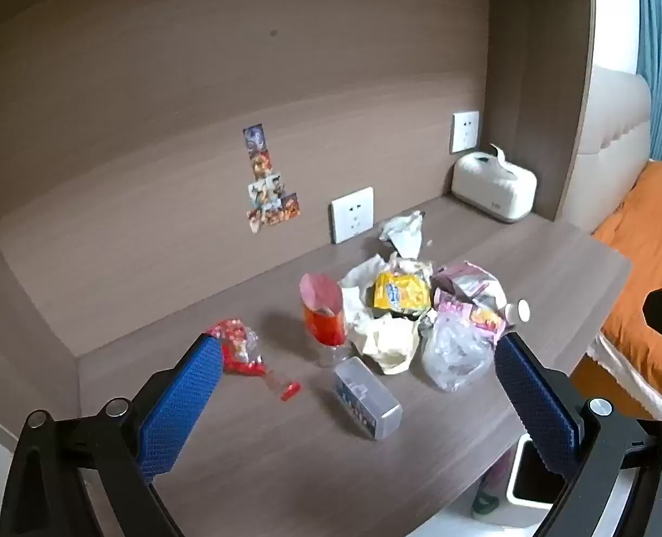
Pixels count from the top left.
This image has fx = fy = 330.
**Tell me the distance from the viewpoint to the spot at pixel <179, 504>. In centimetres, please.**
Looking through the camera, the spot at pixel <179, 504> is about 27.2 centimetres away.

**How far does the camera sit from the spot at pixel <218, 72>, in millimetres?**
The spot at pixel <218, 72> lies at roughly 346 millimetres from the camera.

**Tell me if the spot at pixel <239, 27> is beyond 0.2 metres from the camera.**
Yes.

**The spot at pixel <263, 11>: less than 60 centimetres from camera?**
Yes.

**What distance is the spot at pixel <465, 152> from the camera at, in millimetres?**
The camera is separated from the spot at pixel <465, 152> by 662 millimetres.

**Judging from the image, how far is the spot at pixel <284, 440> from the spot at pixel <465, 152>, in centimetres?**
The distance of the spot at pixel <284, 440> from the spot at pixel <465, 152> is about 65.3 centimetres.

